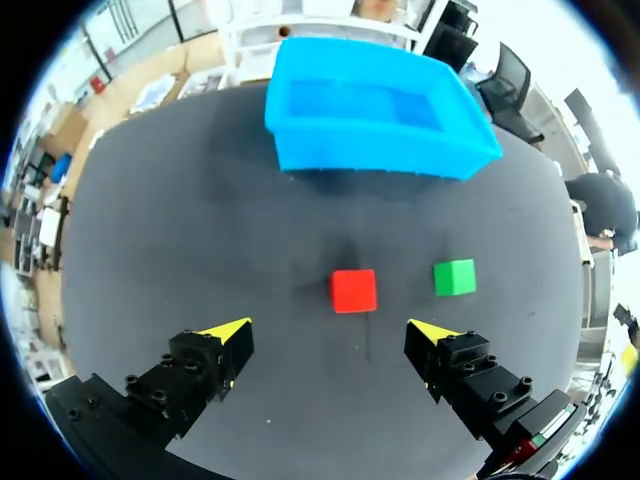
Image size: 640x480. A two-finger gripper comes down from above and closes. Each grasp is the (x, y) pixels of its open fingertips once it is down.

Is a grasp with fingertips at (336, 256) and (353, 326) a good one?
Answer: Yes

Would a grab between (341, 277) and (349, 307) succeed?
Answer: No

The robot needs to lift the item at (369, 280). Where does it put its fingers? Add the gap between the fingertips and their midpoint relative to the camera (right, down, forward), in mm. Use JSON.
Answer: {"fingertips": [[316, 291], [379, 289]], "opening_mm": 52, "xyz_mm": [16, 38, 168]}

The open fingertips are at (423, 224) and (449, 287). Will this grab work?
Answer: No

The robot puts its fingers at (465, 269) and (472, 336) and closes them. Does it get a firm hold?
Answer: No

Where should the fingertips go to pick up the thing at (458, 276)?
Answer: [[438, 245], [458, 308]]

